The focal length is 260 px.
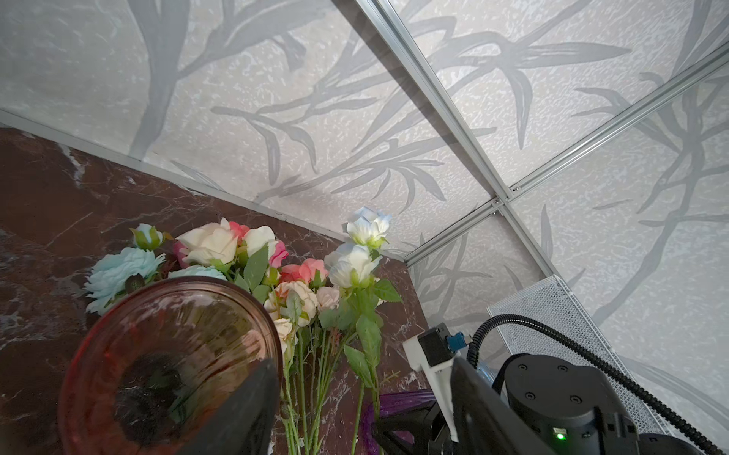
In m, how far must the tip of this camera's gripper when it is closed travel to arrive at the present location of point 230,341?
0.123

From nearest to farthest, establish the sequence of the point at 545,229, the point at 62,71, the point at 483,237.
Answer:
the point at 62,71 < the point at 545,229 < the point at 483,237

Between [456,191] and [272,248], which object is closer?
[272,248]

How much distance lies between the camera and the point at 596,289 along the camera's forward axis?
0.629 m

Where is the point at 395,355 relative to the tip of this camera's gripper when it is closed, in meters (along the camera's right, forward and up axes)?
(0.077, 0.515, -0.235)

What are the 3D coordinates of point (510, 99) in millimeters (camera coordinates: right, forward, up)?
(311, 538, 252)

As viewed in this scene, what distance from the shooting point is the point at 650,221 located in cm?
59.9

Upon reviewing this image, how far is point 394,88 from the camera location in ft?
1.481

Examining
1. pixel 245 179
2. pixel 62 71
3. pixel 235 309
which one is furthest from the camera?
pixel 245 179

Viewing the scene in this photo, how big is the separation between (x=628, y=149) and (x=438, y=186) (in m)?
0.484

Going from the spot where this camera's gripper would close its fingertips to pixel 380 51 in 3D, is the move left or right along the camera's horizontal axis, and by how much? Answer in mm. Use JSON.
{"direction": "right", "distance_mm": 27}

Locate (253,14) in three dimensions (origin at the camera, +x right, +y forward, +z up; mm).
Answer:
(-139, 322, 250)

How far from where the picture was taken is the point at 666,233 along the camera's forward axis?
578 millimetres

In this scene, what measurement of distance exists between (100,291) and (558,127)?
0.898 metres

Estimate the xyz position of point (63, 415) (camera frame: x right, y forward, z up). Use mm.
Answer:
(-115, 98, -68)

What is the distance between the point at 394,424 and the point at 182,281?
0.857ft

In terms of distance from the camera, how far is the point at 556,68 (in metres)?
0.507

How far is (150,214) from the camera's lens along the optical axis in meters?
0.369

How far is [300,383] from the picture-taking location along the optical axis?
398mm

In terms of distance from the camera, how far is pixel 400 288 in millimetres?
794

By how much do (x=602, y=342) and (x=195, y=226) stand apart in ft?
2.812

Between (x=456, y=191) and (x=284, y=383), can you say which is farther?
(x=456, y=191)

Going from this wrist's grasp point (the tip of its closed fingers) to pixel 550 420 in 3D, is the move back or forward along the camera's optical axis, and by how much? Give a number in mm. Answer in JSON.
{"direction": "forward", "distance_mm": 77}

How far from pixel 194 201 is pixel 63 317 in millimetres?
215

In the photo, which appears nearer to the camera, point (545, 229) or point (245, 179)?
point (245, 179)

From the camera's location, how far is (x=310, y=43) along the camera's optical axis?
0.363 m

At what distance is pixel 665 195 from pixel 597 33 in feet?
1.306
